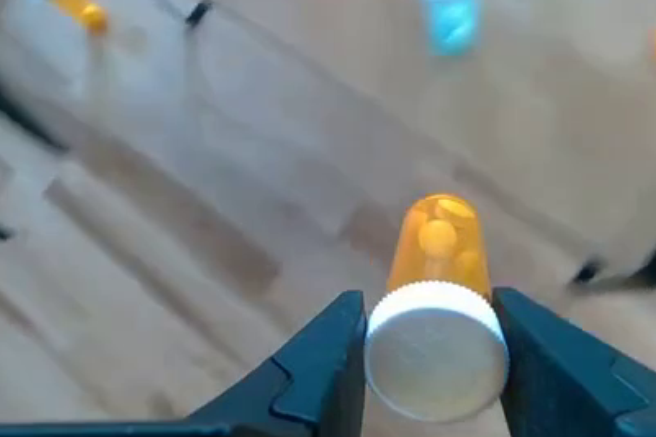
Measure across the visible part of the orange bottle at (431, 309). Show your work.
Physical size ≈ 2.1 cm
Edge pixels: (368, 323), (488, 297)
Size in pixels = √((488 − 368)² + (323 − 297)²) = 123 px
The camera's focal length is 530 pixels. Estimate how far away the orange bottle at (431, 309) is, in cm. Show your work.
Depth = focal length × physical size ÷ size in pixels = 530 × 2.1 ÷ 123 = 9.0 cm
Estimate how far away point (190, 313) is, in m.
0.435
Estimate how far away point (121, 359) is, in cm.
43.9
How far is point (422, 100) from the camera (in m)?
0.273
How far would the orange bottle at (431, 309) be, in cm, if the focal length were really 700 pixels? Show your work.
Depth = focal length × physical size ÷ size in pixels = 700 × 2.1 ÷ 123 = 12.0 cm
